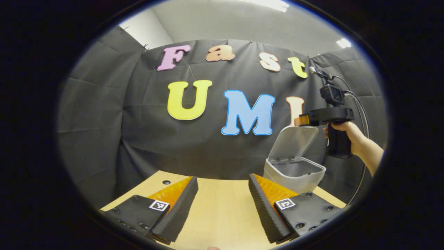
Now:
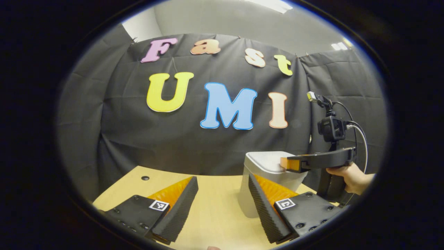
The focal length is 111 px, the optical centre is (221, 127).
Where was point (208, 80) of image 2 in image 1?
[227, 88]
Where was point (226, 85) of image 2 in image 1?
[244, 92]
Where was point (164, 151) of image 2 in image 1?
[186, 157]
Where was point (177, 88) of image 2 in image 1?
[197, 96]
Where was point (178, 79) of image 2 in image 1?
[197, 87]
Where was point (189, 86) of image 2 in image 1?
[208, 94]
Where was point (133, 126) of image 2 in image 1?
[154, 133]
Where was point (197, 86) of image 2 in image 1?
[217, 93]
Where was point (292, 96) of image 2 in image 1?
[309, 99]
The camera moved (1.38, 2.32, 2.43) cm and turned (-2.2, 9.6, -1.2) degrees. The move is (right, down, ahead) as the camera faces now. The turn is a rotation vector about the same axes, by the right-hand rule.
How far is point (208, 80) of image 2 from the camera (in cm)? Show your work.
Match in image 1: (227, 88)
Lens distortion: too large to triangulate
Estimated depth ≈ 74.5 cm
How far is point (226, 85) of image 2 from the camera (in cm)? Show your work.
Match in image 1: (244, 92)
Lens distortion: too large to triangulate
Estimated depth ≈ 76.6 cm
